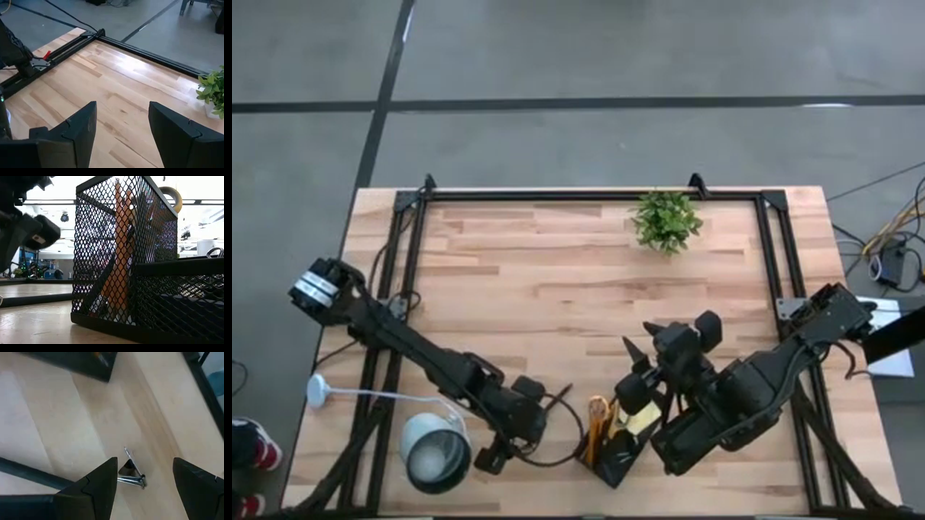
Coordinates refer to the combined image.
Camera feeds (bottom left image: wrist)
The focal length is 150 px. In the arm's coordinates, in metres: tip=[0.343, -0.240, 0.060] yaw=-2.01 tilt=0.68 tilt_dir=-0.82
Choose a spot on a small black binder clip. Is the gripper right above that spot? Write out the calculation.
Small black binder clip: pixel (131, 474)
Going straight down, the gripper lands at: (131, 467)
Gap right in the image ≈ 0.001 m
Gap up in the image ≈ -0.006 m
Image right, in the arm's axes = (cos(yaw), sin(yaw)) = (cos(-2.01), sin(-2.01)) = (-0.425, -0.905)
Image up, in the arm's axes = (-sin(yaw), cos(yaw)) = (0.905, -0.425)
Move = gap right × image right + gap up × image up = 0.001 × (-0.425, -0.905) + (-0.006) × (0.905, -0.425) = (-0.006, 0.002) m
Target = tip + move = (0.343, -0.240) + (-0.006, 0.002) = (0.337, -0.238) m
Distance to move = √((-0.006)² + 0.002²) = 0.006 m
Lined up (within 0.02 m)? 0.006 < 0.02, so yes
